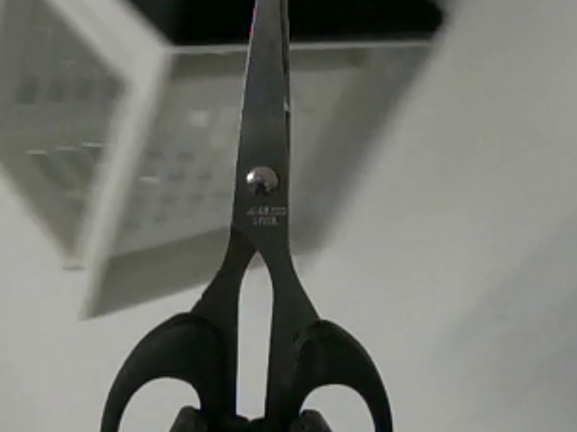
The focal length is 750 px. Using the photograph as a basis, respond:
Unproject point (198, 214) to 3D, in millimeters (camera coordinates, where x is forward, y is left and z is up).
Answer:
(286, 34, 0)

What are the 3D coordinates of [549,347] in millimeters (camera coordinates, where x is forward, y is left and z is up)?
(273, -95, -48)

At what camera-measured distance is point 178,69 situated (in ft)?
0.706

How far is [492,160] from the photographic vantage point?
0.907ft

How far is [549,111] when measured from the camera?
26.0 centimetres

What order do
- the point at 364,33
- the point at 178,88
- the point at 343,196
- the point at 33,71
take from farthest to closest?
1. the point at 343,196
2. the point at 33,71
3. the point at 364,33
4. the point at 178,88

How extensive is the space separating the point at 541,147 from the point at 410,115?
0.179 feet

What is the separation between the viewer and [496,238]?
281 millimetres

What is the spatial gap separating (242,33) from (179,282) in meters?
0.107

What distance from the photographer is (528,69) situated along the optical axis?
0.263m

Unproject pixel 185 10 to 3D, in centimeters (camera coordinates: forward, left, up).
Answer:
(20.8, 2.8, 5.5)

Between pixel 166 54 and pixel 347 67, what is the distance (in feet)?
0.353

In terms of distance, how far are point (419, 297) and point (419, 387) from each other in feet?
0.132

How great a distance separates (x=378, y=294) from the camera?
323mm

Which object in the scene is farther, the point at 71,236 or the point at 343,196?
the point at 343,196

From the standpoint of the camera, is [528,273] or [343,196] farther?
[343,196]

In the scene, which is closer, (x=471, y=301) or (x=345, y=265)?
(x=471, y=301)

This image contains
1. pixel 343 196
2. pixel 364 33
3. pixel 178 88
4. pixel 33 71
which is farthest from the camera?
pixel 343 196

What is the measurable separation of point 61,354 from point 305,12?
0.376 m

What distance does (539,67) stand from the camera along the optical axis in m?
0.260

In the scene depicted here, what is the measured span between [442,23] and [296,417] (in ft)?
0.628

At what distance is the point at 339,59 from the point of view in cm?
28.3

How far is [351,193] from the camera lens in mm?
324
